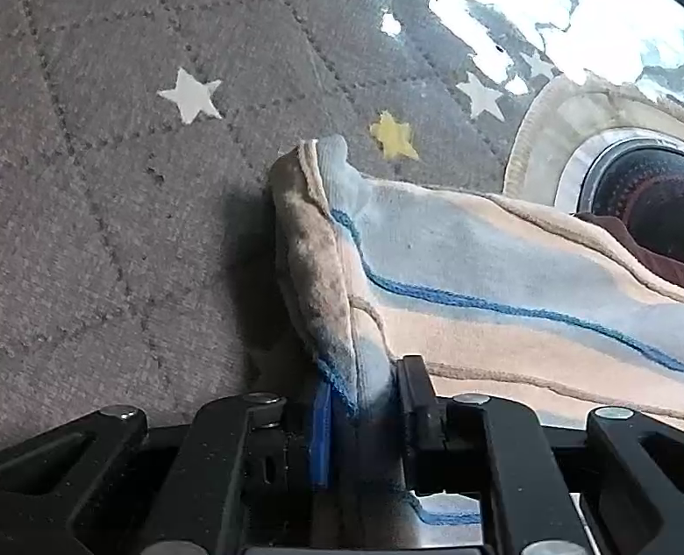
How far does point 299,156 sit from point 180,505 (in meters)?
0.124

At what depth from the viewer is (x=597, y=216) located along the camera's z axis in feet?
0.891

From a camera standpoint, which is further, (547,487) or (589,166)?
(589,166)

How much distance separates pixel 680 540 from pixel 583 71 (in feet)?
1.046

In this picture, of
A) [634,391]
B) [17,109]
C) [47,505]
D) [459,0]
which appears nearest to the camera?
[47,505]

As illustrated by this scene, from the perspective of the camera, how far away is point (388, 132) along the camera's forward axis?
239 millimetres

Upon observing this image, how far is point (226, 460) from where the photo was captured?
84mm

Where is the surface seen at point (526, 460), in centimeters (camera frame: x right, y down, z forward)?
(2.5, 2.5, 8.4)

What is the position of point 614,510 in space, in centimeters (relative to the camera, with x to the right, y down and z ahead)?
(3.6, 3.2, 7.9)

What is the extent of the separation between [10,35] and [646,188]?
29.3cm

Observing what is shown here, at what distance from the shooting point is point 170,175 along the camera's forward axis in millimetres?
191

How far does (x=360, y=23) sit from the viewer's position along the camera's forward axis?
0.876 ft

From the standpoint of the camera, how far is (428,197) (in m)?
0.200

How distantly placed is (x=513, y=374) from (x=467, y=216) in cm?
5.2

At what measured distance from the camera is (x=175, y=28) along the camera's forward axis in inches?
8.74

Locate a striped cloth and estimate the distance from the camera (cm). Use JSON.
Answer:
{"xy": [545, 308], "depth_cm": 20.2}

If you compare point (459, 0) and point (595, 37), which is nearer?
point (459, 0)

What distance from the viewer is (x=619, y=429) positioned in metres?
0.090
